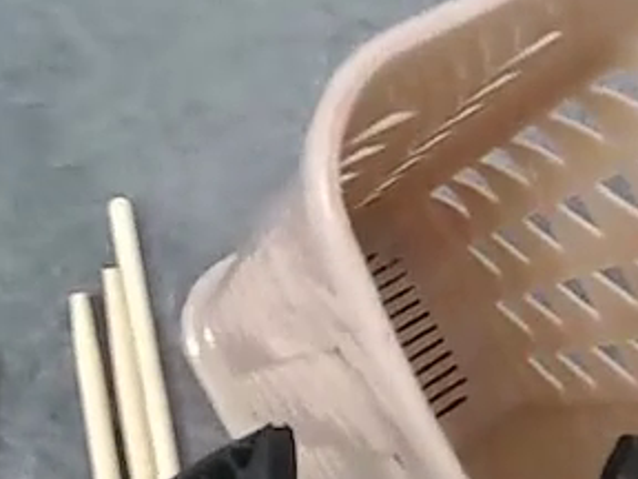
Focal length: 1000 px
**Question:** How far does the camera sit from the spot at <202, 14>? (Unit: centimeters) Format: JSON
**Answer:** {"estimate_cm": 26.4}

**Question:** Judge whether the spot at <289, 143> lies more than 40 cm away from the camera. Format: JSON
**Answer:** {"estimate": false}

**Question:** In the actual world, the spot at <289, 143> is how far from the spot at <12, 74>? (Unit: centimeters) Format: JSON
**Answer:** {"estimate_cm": 6.9}

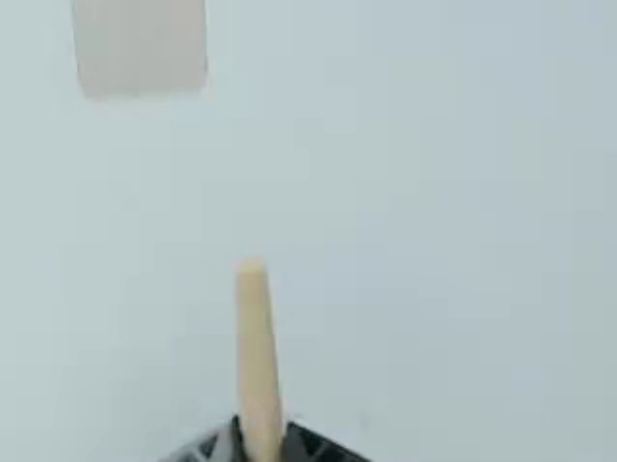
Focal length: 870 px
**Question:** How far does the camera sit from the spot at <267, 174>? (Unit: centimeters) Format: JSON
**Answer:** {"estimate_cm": 40.5}

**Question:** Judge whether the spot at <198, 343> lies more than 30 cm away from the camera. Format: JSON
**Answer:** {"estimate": true}

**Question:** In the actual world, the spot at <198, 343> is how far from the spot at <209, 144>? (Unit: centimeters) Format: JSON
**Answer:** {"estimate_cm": 9.6}

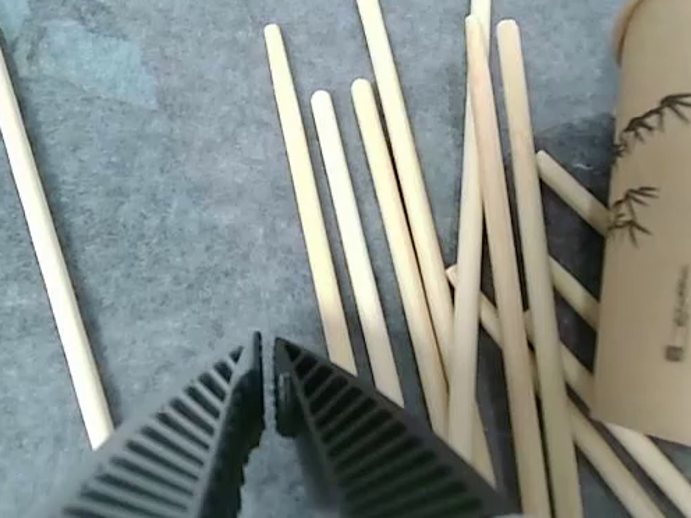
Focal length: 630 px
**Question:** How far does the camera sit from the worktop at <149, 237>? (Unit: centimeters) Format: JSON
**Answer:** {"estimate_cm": 15.8}

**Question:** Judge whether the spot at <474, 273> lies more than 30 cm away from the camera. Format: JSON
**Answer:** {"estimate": false}

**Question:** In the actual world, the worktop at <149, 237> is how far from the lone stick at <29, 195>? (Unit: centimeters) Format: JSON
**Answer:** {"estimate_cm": 3.1}

